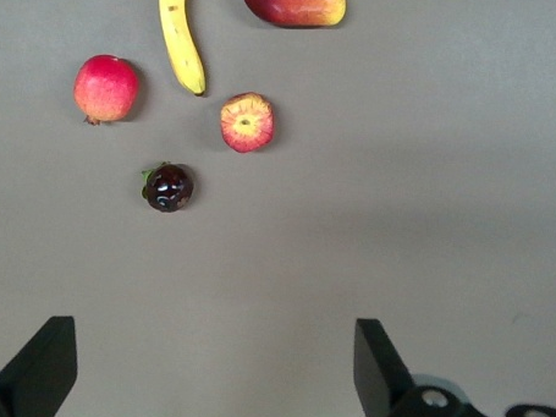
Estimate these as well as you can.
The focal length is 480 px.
If you rotated this photo by 180 degrees, would the red-pink round fruit at (x=106, y=87) be the lower of the two, compared with the small dark round fruit at (x=169, y=187)? Format: JSON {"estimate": "yes"}
Which of the red-pink round fruit at (x=106, y=87) or the small dark round fruit at (x=169, y=187) sits with a smaller gap to the image's upper border? Format: JSON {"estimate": "the red-pink round fruit"}
